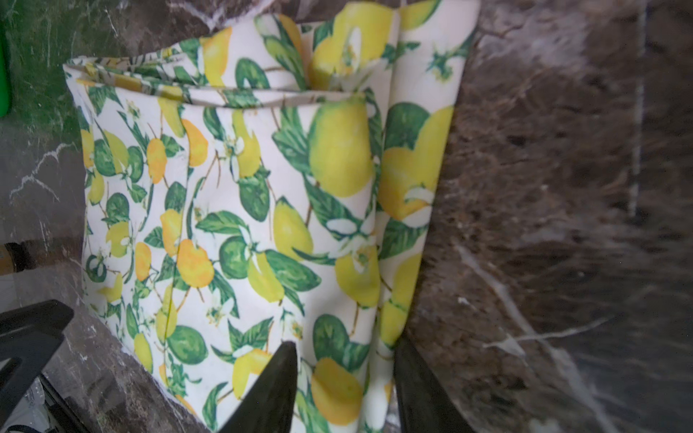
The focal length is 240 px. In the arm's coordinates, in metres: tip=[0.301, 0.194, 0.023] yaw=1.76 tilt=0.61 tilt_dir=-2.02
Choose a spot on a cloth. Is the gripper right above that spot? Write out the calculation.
Cloth: pixel (258, 190)
Where the gripper would land: (344, 353)
Gap right in the picture: about -0.031 m
Gap up in the picture: about 0.059 m
Picture right, in the arm's axes = (cos(yaw), sin(yaw)) = (cos(1.76), sin(1.76)) = (-0.188, 0.982)
Picture up, in the arm's axes = (-sin(yaw), cos(yaw)) = (-0.982, -0.188)
Move = gap right * picture right + gap up * picture up = -0.031 * (-0.188, 0.982) + 0.059 * (-0.982, -0.188) = (-0.052, -0.042) m
New position = tip + move = (0.301, 0.194) + (-0.052, -0.042) = (0.249, 0.152) m
Distance to move = sqrt((-0.052)^2 + (-0.042)^2) = 0.067 m
Lined up (within 0.02 m)? 0.067 >= 0.02, so no
